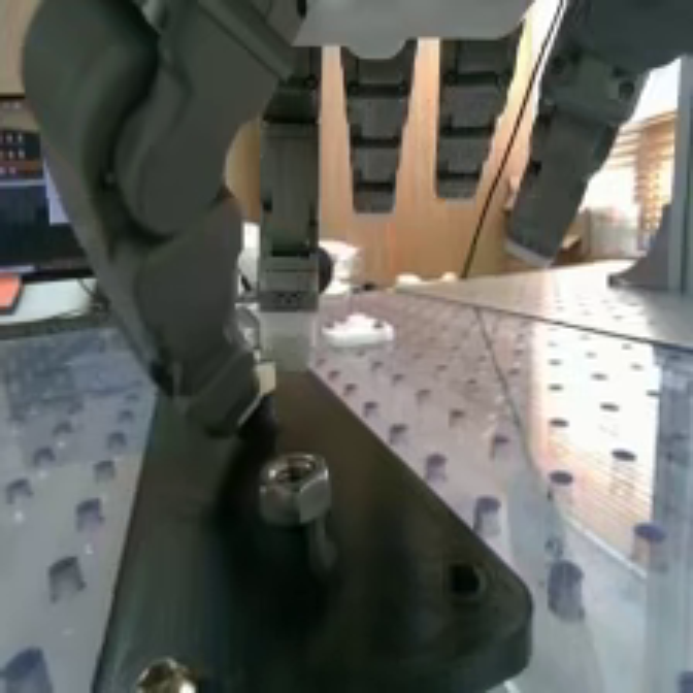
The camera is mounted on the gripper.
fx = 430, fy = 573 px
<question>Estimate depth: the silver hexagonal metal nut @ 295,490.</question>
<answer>roughly 7 centimeters</answer>
